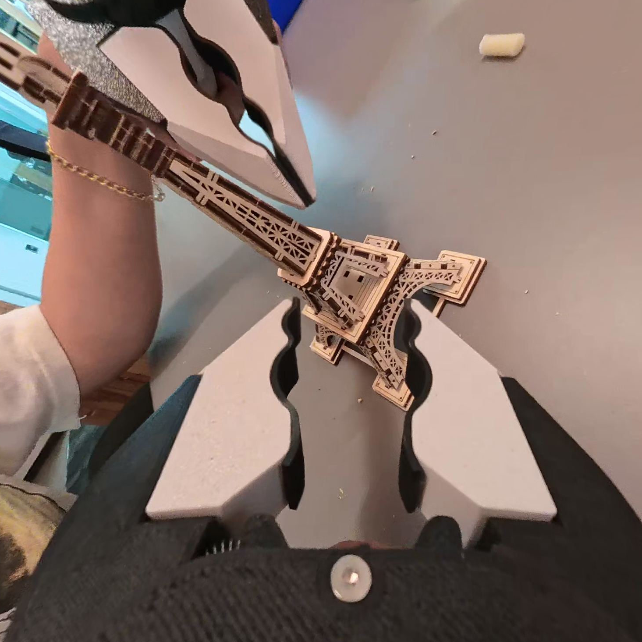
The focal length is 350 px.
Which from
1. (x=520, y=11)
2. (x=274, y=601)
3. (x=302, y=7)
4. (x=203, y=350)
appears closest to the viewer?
(x=274, y=601)

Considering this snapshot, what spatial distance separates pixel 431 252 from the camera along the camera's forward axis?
0.636 feet

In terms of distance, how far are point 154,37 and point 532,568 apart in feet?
0.715

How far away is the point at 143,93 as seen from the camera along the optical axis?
0.525 ft

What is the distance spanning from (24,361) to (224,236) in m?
0.210

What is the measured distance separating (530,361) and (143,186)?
1.010 feet

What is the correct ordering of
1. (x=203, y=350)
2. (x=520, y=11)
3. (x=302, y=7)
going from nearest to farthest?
(x=520, y=11)
(x=203, y=350)
(x=302, y=7)

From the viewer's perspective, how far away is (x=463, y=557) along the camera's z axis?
49 millimetres

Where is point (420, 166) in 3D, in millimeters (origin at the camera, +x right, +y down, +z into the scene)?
(65, -98, 224)

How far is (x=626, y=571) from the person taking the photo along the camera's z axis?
4.9 centimetres

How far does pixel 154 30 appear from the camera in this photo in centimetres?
16.1

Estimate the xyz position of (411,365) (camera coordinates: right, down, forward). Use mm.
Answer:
(28, 14, 103)

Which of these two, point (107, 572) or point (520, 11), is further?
point (520, 11)

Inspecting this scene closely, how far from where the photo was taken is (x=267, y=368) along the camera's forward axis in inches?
3.76

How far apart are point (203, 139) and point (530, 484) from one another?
0.171 m

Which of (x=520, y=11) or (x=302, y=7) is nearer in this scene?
(x=520, y=11)

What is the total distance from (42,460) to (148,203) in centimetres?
399.5

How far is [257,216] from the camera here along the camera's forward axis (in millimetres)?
134

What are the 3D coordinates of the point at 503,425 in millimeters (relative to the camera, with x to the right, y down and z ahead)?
(41, 23, 74)

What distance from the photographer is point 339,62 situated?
1.136 feet

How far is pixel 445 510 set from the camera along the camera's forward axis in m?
0.065

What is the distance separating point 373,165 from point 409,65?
0.282 ft
